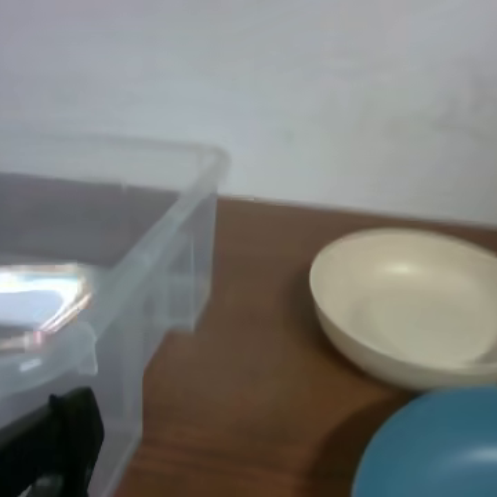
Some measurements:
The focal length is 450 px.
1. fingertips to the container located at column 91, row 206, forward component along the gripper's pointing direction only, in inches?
about 13 in
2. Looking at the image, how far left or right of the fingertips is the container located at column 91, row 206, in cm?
left: 21 cm
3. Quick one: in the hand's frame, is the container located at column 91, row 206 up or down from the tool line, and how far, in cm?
down: 7 cm
